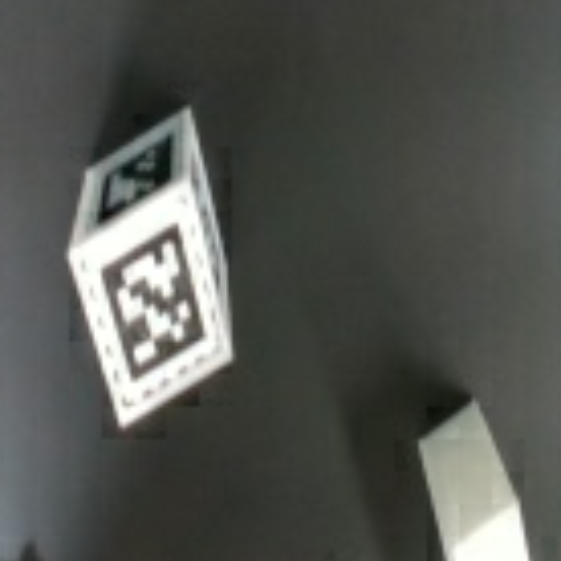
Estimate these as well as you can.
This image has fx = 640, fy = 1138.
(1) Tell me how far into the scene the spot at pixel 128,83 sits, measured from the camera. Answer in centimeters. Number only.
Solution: 17.3
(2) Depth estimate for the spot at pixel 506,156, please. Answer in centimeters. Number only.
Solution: 19.4
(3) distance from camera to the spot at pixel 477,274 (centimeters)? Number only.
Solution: 20.3
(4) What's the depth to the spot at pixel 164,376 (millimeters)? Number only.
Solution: 163
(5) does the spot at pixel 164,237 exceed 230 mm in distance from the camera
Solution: no
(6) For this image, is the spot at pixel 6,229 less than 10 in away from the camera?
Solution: yes
